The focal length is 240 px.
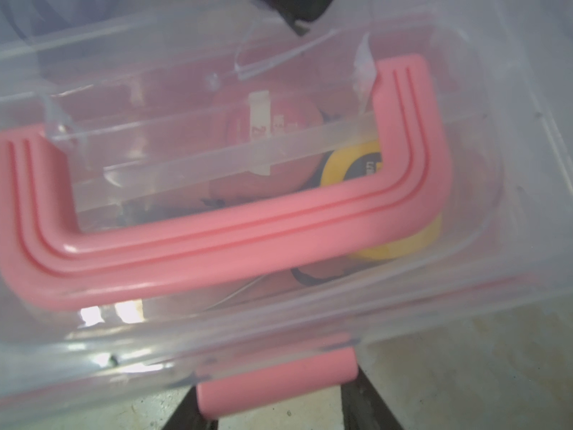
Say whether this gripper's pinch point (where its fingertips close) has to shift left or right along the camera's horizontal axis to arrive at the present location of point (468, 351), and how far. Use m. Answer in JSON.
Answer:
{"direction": "right", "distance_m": 0.128}

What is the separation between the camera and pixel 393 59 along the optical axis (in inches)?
2.65

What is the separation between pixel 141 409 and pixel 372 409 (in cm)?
17.0

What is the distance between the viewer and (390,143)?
6.4cm

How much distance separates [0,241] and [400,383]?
208 mm

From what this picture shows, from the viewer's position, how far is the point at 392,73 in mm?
67

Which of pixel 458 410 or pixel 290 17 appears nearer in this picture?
pixel 290 17

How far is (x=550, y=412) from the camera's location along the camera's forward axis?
0.160 metres

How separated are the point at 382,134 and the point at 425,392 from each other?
0.588ft

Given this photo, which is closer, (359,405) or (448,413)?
(359,405)

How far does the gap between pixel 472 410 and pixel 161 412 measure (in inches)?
8.28

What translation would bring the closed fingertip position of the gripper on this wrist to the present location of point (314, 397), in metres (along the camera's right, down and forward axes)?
(0.020, 0.062, 0.067)

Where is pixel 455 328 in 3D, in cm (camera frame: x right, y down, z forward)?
(12.1, 7.6, 17.1)

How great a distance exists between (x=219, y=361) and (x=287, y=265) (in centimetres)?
7.9

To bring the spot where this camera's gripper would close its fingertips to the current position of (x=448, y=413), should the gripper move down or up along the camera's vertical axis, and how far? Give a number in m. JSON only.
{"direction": "down", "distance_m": 0.072}

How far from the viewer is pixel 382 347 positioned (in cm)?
16.8

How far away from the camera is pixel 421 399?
0.162 metres

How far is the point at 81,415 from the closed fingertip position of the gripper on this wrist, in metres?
0.170

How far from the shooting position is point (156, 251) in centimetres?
5.7

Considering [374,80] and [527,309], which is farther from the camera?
[527,309]

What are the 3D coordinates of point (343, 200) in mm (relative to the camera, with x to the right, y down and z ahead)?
(14, -3, 61)

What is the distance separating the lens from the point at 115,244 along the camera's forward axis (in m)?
0.055

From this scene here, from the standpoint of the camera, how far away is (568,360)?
6.56 inches

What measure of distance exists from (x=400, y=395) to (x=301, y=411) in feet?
0.226

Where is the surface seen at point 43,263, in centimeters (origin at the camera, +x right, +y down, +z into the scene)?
(-5.5, 1.0, 5.4)
